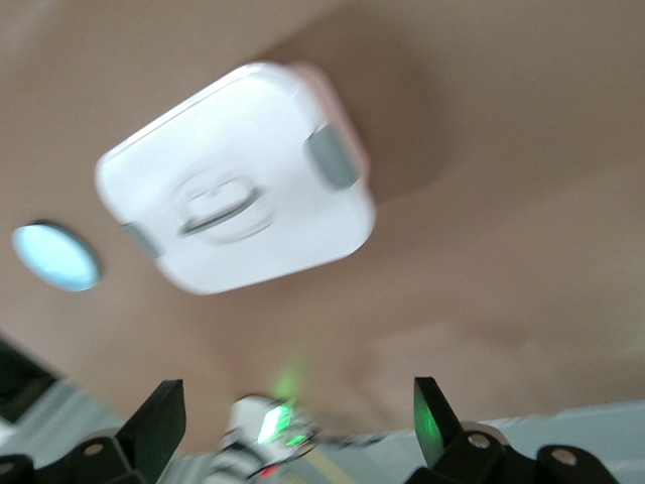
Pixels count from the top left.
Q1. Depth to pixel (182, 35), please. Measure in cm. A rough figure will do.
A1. 52 cm or so.

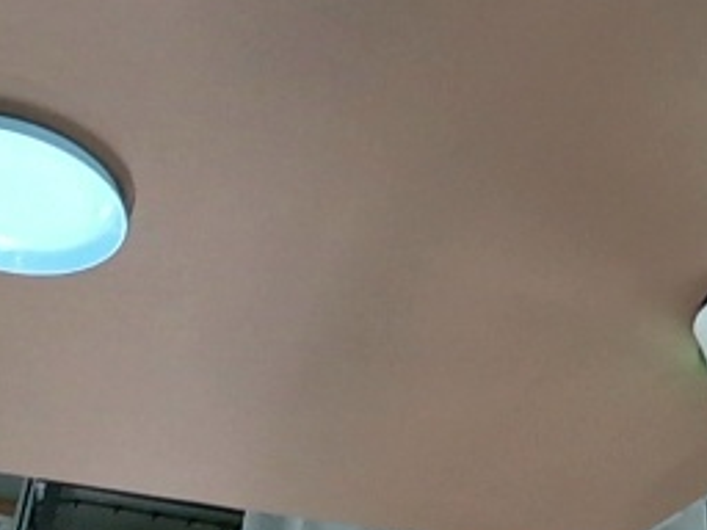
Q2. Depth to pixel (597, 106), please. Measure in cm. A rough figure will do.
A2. 72 cm or so.

